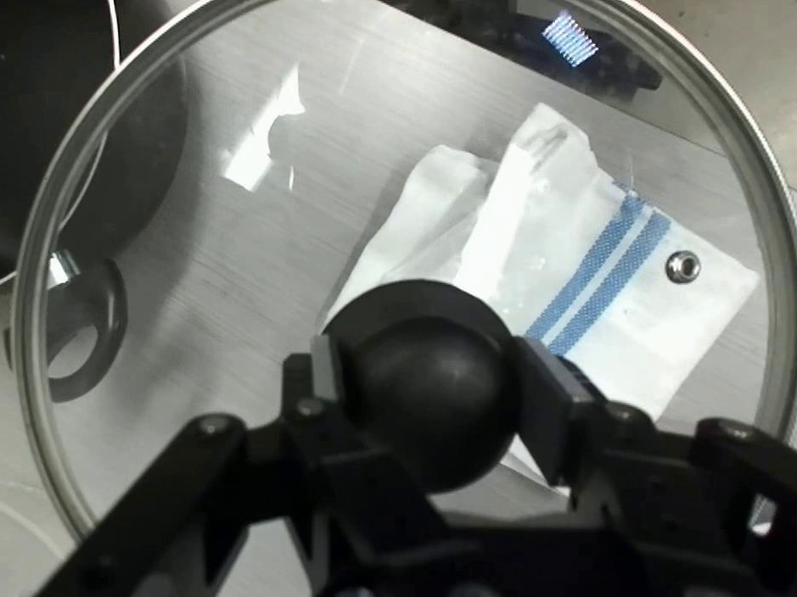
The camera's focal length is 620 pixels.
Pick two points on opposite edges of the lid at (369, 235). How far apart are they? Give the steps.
True span: about 24.2 cm
Opposite edges: (15, 285), (782, 177)
Apparent span = sqrt((782 - 15)^2 + (285 - 177)^2) = 775 px
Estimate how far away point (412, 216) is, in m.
0.355
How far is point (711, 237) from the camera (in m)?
0.328
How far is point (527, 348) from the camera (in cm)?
16.0
